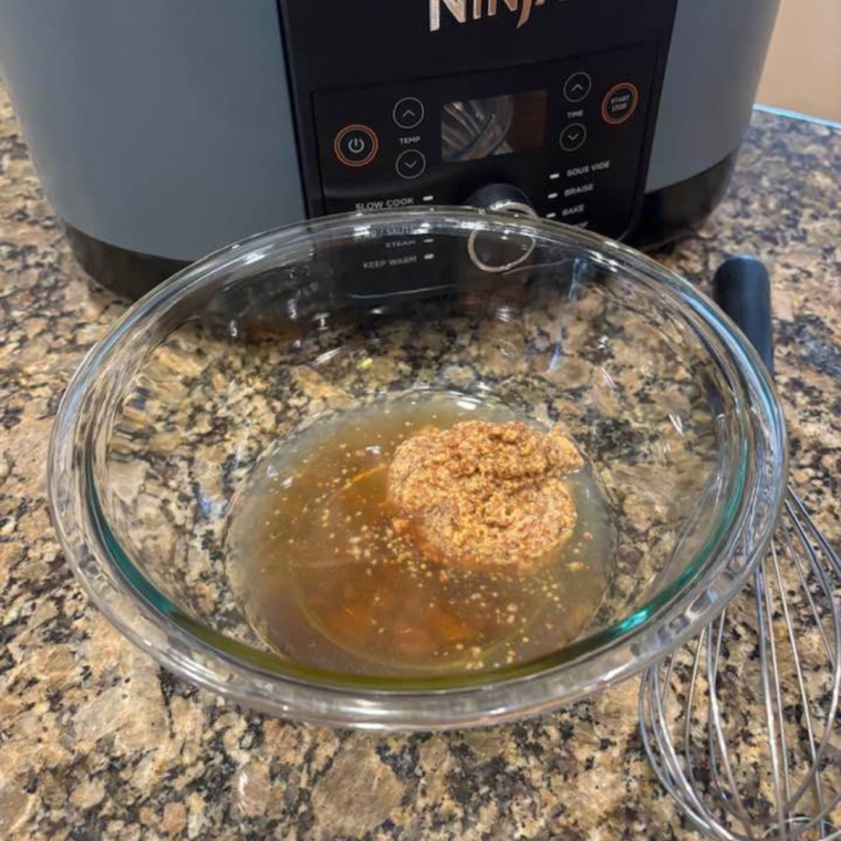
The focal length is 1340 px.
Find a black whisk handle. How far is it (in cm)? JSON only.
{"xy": [748, 302], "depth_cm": 55.9}
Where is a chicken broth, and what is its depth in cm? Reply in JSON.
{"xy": [381, 572], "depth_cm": 48.9}
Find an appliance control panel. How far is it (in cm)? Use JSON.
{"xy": [498, 137], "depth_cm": 53.3}
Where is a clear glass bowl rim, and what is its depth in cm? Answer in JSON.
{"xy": [413, 705], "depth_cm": 39.6}
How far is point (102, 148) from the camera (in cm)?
51.4
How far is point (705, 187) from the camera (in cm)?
60.0
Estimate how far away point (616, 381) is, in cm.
55.2
